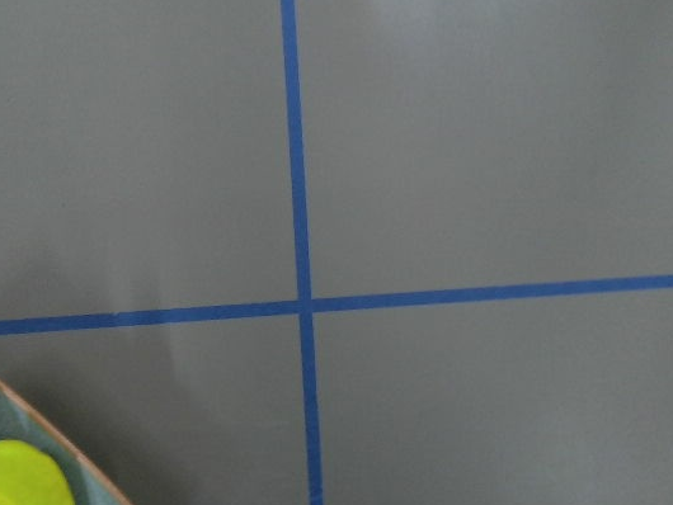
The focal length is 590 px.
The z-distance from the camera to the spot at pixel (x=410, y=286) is 43.5 centimetres.
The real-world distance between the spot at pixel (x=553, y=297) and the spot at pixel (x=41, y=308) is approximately 37.1 centimetres.
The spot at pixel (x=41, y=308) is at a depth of 40.9 centimetres.
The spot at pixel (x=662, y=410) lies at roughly 44.9 centimetres from the camera.
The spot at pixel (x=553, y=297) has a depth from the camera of 44.5 centimetres.
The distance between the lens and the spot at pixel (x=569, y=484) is 44.0 centimetres.
